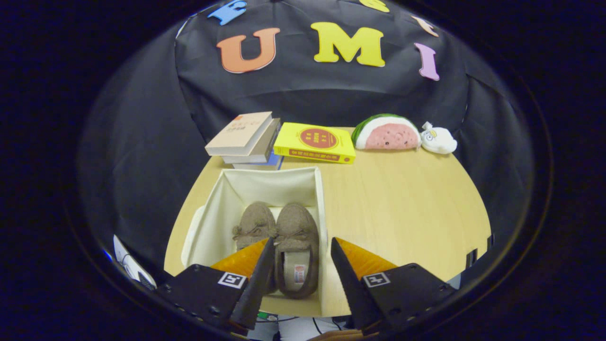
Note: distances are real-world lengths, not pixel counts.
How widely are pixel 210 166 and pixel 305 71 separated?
0.659 metres

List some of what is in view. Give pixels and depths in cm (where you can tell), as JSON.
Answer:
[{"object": "box", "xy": [222, 199], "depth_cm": 25.5}, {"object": "yellow book", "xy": [315, 142], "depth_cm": 50.2}, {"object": "melon toy", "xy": [386, 132], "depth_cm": 48.6}, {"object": "round table", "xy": [402, 208], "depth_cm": 35.5}, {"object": "small white toy", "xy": [438, 139]}]

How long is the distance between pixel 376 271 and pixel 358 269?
0.013m

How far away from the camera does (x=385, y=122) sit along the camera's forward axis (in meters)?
0.482

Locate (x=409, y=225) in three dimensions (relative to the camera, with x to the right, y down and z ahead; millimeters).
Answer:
(269, 157, 311)

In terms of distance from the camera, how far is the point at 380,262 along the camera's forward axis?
82 millimetres

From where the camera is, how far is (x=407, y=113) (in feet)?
2.307

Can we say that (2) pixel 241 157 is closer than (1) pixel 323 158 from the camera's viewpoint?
Yes

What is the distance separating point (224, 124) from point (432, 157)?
112.5 cm

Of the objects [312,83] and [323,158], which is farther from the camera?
[312,83]

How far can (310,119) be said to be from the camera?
777mm

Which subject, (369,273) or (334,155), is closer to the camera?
(369,273)

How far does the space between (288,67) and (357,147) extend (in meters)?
0.564

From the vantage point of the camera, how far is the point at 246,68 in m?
0.555

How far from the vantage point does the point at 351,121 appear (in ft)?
2.538

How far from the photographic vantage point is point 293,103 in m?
0.713

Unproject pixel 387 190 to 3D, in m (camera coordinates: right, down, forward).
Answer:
(0.237, 0.060, 0.407)

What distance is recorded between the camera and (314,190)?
286 millimetres
